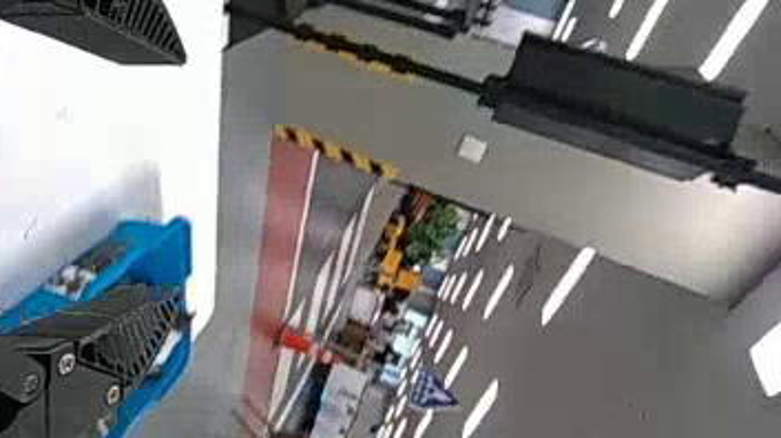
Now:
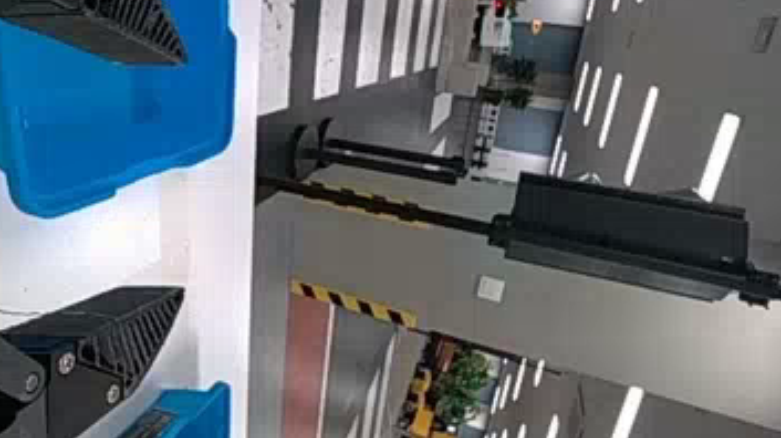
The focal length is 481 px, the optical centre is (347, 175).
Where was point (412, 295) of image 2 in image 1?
[397, 151]
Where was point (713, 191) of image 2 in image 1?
[718, 71]
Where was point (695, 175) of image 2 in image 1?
[704, 53]
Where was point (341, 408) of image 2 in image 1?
[319, 243]
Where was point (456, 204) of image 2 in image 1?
[452, 61]
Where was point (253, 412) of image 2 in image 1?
[234, 242]
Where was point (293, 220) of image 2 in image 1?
[280, 61]
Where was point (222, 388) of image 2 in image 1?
[180, 224]
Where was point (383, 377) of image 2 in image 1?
[360, 221]
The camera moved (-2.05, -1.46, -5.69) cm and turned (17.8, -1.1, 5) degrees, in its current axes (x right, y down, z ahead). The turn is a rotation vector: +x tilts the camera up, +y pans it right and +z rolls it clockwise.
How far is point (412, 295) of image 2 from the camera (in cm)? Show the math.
Same point in image 1: (397, 151)
Lens distortion: small
Without the rotation = (397, 151) rotated by (-17.8, 1.1, -5) degrees = (413, 298)
Disparity in y = 298 − 295 = 3 px, too small to triangulate
Depth by eye ≈ 271.0 cm
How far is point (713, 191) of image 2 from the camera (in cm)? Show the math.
Same point in image 1: (718, 71)
Lens distortion: small
Without the rotation = (718, 71) rotated by (-17.8, 1.1, -5) degrees = (718, 190)
Disparity in x = 718 − 713 = 5 px, too small to triangulate
Depth by eye ≈ 365.2 cm
